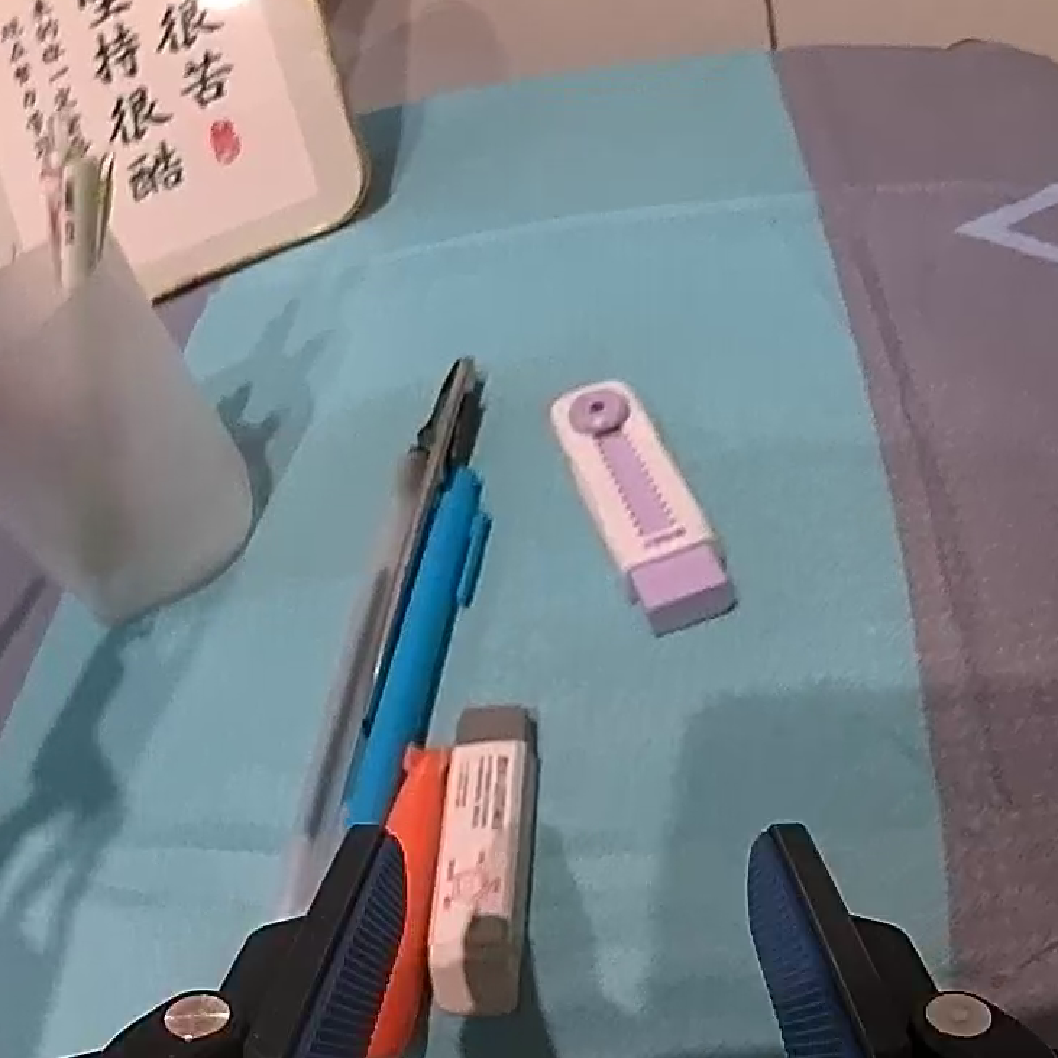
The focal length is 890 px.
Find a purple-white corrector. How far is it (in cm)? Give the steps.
Position in the image: (643, 510)
Edges: (596, 526), (687, 483)
Apparent size = sqrt((687 - 596)^2 + (526 - 483)^2) = 101 px
True size ≈ 2.4 cm
Depth = focal length * true size / apparent size = 890 * 2.4 / 101 = 21.1 cm
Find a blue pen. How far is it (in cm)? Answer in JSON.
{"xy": [430, 625], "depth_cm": 20.9}
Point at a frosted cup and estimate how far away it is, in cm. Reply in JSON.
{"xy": [104, 452], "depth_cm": 20.3}
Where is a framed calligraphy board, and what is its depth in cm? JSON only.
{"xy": [155, 47], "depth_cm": 30.9}
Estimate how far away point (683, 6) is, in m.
0.52
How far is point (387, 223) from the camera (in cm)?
35.4
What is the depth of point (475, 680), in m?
0.20
